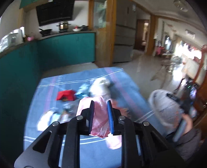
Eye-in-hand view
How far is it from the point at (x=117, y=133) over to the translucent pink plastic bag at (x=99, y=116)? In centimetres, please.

Roughly 5.7 centimeters

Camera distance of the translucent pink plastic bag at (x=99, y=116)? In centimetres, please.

Roughly 11.9 centimeters

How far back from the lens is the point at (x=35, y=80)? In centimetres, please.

Roughly 103.4 centimeters

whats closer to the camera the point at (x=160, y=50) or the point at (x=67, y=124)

The point at (x=67, y=124)

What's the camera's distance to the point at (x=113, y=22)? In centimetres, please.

Roughly 93.5 centimeters

